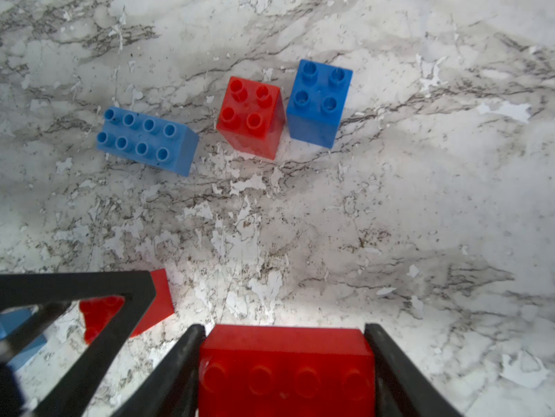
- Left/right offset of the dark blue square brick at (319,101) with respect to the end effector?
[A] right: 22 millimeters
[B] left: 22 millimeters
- A
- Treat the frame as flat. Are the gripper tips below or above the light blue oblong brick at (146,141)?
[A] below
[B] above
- A
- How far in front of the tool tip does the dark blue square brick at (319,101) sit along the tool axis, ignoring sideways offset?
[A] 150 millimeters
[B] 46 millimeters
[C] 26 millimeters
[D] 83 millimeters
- D
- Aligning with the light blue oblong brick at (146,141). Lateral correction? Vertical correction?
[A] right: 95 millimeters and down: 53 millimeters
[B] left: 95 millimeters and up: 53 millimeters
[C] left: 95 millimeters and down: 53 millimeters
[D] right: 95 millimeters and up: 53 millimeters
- B
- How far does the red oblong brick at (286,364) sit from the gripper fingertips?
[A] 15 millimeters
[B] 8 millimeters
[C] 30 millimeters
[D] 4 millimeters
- C
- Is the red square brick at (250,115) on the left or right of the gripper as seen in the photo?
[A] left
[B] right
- A
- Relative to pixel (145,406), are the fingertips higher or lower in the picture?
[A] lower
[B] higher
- B
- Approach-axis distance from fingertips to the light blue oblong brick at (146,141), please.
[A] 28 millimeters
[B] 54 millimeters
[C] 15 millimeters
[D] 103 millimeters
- D
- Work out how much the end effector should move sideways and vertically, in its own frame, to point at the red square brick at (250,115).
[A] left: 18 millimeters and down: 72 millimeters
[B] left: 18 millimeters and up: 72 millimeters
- B
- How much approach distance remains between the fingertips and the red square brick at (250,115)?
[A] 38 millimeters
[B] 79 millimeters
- B
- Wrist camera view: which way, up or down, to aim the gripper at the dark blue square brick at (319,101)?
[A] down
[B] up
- B
